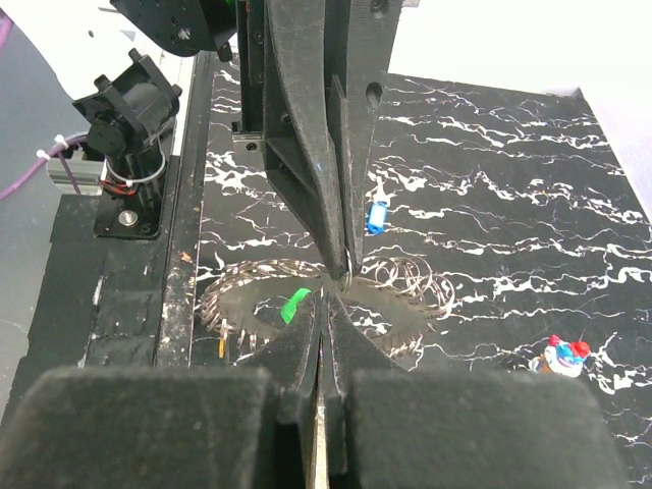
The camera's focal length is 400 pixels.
What's the distance from my viewpoint to pixel (566, 396) (cm)? Answer in JSON. -> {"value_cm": 3.2}
Quick one: depth of pixel (102, 324) (cm)? Answer in JSON. -> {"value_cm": 40.6}
Any idea how far pixel (24, 83) is from pixel (423, 23) (cm)? Answer in JSON. -> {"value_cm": 59.7}
How far from pixel (123, 138) is pixel (566, 396) (cm)? Answer in JSON. -> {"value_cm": 42.9}
Tell me how far into the scene pixel (123, 138) sits, measured from the camera. Measure in cm. Answer in JSON. -> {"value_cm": 38.3}
camera to pixel (423, 23) distance pls
Measure in cm. Answer in JSON. -> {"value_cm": 65.8}
Of pixel (24, 83) and pixel (232, 127), which sits deeper in the scene? Answer in JSON. -> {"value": "pixel (24, 83)"}
